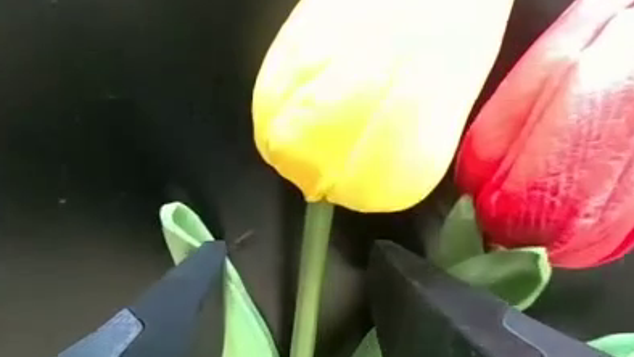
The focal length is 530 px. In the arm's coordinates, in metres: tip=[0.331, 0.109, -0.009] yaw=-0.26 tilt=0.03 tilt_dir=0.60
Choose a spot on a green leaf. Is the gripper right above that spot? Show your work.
Green leaf: pixel (238, 352)
Where the gripper would land: (310, 267)
Error right in the image ≈ -0.015 m
Error up in the image ≈ -0.014 m
Image right, in the arm's axes = (cos(yaw), sin(yaw)) = (cos(-0.26), sin(-0.26)) = (0.966, -0.257)
Image up, in the arm's axes = (-sin(yaw), cos(yaw)) = (0.257, 0.966)
Move = error right × image right + error up × image up = -0.015 × (0.966, -0.257) + (-0.014) × (0.257, 0.966) = (-0.018, -0.010) m
Target = tip + move = (0.331, 0.109) + (-0.018, -0.010) = (0.313, 0.099) m
Distance to move = √((-0.018)² + (-0.010)²) = 0.021 m
Lined up (within 0.02 m)? 0.021 ≥ 0.02, so no
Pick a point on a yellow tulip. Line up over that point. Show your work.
Yellow tulip: pixel (383, 71)
Where the gripper would land: (310, 267)
Error right in the image ≈ 0.006 m
Error up in the image ≈ 0.043 m
Image right, in the arm's axes = (cos(yaw), sin(yaw)) = (cos(-0.26), sin(-0.26)) = (0.966, -0.257)
Image up, in the arm's axes = (-sin(yaw), cos(yaw)) = (0.257, 0.966)
Move = error right × image right + error up × image up = 0.006 × (0.966, -0.257) + 0.043 × (0.257, 0.966) = (0.017, 0.040) m
Target = tip + move = (0.331, 0.109) + (0.017, 0.040) = (0.348, 0.149) m
Distance to move = √(0.017² + 0.040²) = 0.043 m
Lined up before moving (within 0.02 m)? 0.043 ≥ 0.02, so no
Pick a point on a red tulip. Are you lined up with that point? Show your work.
Red tulip: pixel (594, 127)
Where the gripper would land: (310, 267)
Error right in the image ≈ 0.037 m
Error up in the image ≈ 0.035 m
Image right, in the arm's axes = (cos(yaw), sin(yaw)) = (cos(-0.26), sin(-0.26)) = (0.966, -0.257)
Image up, in the arm's axes = (-sin(yaw), cos(yaw)) = (0.257, 0.966)
Move = error right × image right + error up × image up = 0.037 × (0.966, -0.257) + 0.035 × (0.257, 0.966) = (0.045, 0.024) m
Target = tip + move = (0.331, 0.109) + (0.045, 0.024) = (0.376, 0.133) m
Distance to move = √(0.045² + 0.024²) = 0.051 m
Lined up (within 0.02 m)? 0.051 ≥ 0.02, so no
